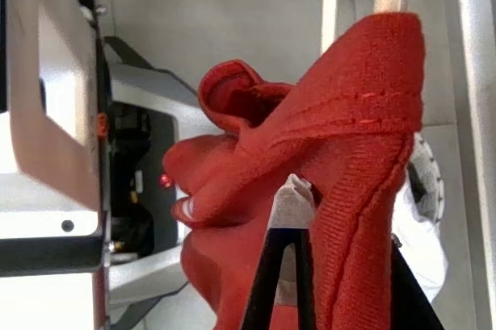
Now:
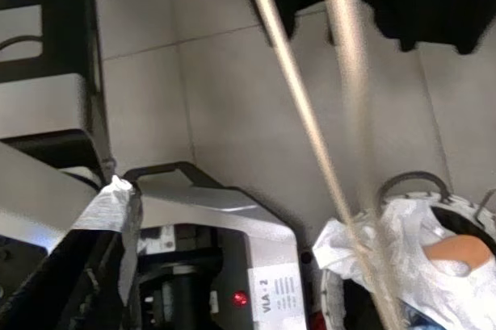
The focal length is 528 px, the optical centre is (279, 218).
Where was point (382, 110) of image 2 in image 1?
[310, 16]
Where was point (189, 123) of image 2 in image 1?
out of view
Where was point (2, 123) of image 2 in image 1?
out of view
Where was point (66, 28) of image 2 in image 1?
out of view
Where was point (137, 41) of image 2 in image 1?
out of view
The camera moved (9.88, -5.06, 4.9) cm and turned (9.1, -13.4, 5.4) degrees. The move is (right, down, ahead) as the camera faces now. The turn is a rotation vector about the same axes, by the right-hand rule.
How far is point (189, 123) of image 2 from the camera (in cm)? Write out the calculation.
Match in image 1: out of view, so can't triangulate
Estimated depth ≈ 134.6 cm
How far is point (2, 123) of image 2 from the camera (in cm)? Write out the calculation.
Match in image 1: out of view, so can't triangulate
Estimated depth ≈ 45.6 cm
